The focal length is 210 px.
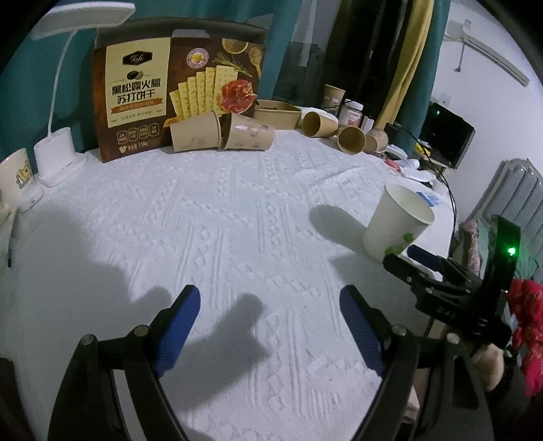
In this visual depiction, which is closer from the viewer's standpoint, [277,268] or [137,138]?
[277,268]

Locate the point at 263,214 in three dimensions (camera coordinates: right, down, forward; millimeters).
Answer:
(-6, -20, 255)

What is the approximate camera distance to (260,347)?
144 millimetres

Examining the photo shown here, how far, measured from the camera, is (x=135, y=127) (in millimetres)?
279

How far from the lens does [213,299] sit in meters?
0.166

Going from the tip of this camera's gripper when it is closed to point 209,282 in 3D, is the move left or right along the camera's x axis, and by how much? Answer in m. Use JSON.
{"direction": "left", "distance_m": 0.052}

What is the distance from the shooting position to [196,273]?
0.590 feet

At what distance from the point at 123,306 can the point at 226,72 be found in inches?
15.97

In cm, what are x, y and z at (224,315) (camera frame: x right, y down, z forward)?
(-3.6, 6.9, 15.8)

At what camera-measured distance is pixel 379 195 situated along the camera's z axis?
1.166 ft

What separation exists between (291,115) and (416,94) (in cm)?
87.6

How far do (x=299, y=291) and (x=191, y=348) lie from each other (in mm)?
108

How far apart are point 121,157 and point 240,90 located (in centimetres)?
26.7

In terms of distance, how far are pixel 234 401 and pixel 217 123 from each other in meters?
0.371

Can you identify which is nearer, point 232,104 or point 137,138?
point 137,138

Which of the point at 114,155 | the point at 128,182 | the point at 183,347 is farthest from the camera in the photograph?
the point at 114,155

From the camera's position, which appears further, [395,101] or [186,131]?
[395,101]

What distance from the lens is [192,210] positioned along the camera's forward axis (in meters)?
0.236

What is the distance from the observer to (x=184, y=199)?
0.248 meters

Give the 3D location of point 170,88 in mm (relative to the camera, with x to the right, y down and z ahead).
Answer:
(-171, -248, 269)

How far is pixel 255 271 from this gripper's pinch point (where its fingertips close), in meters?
0.066

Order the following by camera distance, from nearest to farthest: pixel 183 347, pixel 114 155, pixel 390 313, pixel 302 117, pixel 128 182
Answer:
1. pixel 183 347
2. pixel 390 313
3. pixel 128 182
4. pixel 114 155
5. pixel 302 117

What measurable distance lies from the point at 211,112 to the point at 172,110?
75 millimetres

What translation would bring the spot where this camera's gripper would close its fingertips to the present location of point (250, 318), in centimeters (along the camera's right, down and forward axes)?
(-1.5, 3.7, 3.0)

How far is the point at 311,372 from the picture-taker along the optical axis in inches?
5.28

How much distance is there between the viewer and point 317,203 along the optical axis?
0.968ft

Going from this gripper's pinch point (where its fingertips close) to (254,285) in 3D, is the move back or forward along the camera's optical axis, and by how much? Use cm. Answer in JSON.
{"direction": "forward", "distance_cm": 5.4}
